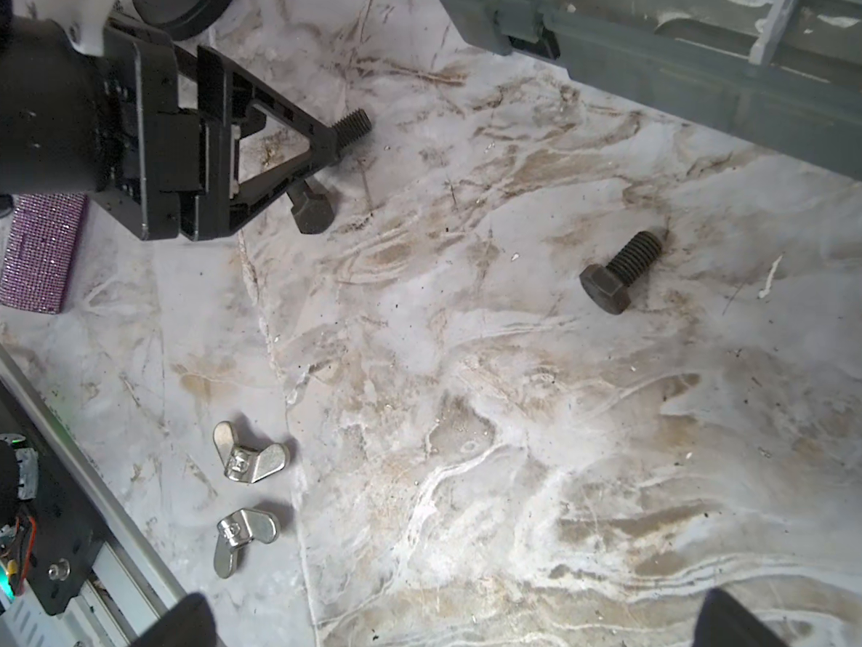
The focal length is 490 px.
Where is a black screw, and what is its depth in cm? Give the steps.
Position in the image: (609, 280)
Edge pixels: (593, 300), (657, 237)
Size in the image = √((657 - 593)² + (300 - 237)²) = 90 px
Real size ≈ 3.7 cm
Distance = focal length × real size / size in the image = 490 × 3.7 / 90 = 20.1 cm
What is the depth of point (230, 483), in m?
0.300
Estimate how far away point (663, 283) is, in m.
0.218
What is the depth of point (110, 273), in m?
0.371
